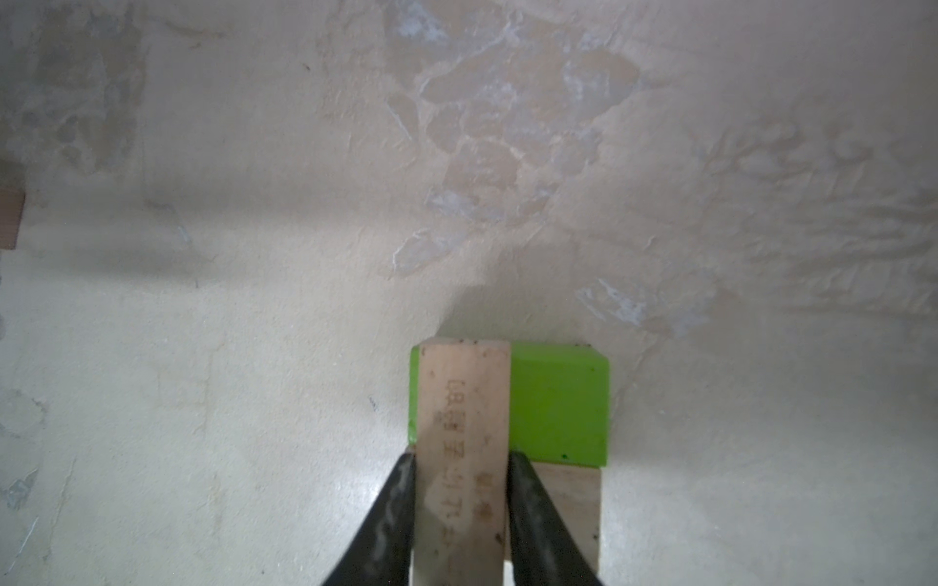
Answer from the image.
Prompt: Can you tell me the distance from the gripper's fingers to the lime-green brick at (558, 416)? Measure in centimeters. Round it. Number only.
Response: 3

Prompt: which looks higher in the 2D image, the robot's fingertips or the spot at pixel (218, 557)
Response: The robot's fingertips

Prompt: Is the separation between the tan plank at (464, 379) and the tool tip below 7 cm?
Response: Yes

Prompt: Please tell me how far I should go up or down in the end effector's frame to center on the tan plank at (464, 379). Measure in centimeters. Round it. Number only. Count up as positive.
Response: 3

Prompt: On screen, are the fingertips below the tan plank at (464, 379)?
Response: Yes

